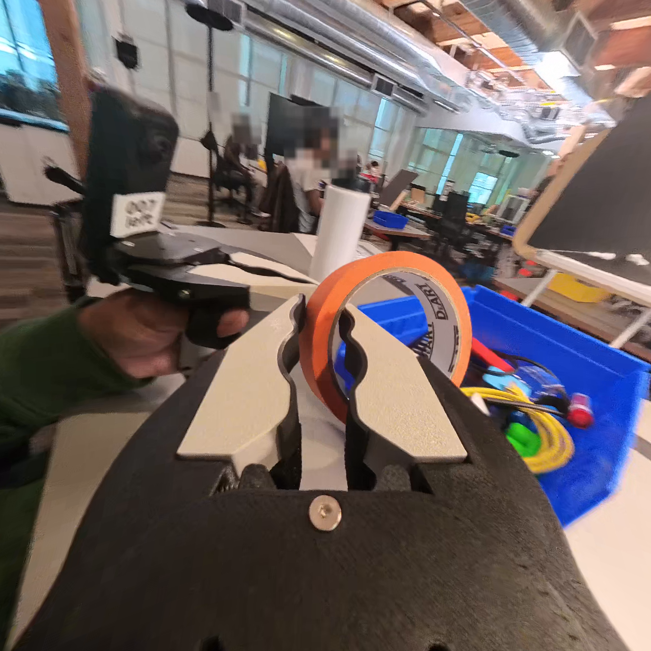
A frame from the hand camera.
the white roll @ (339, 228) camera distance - 43.8 centimetres
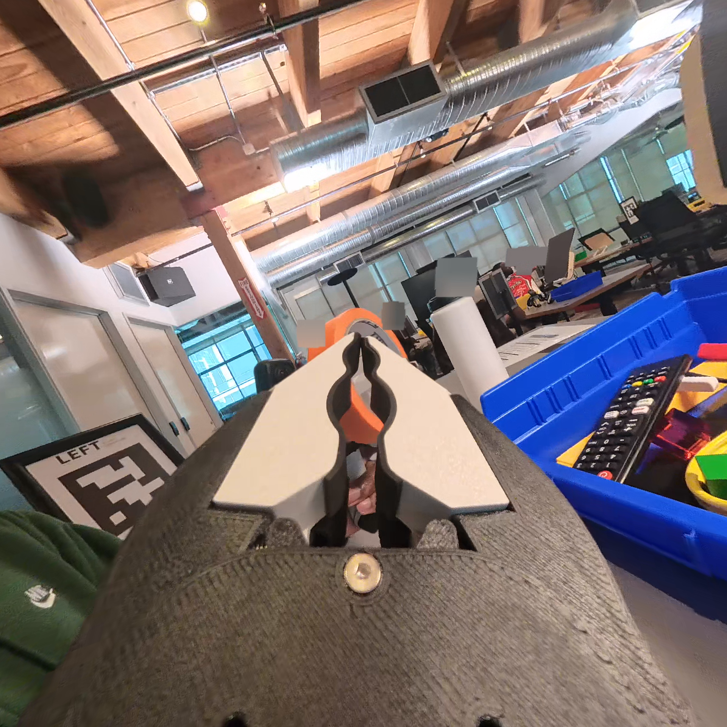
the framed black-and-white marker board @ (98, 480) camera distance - 58.1 centimetres
